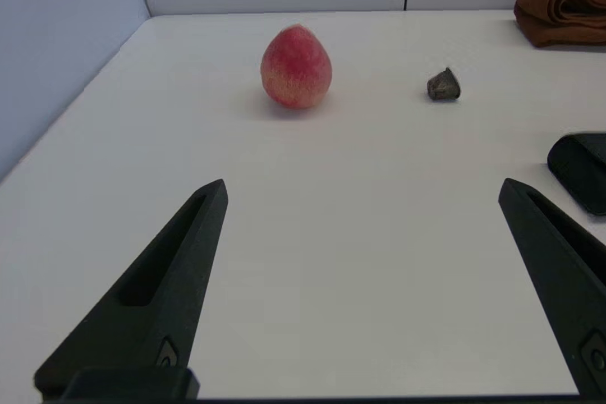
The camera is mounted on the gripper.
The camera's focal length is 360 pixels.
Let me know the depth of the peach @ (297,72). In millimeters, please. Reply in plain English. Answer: The peach @ (297,72) lies at roughly 353 mm from the camera.
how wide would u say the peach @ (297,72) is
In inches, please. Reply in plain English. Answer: Measured across, the peach @ (297,72) comes to 2.8 in.
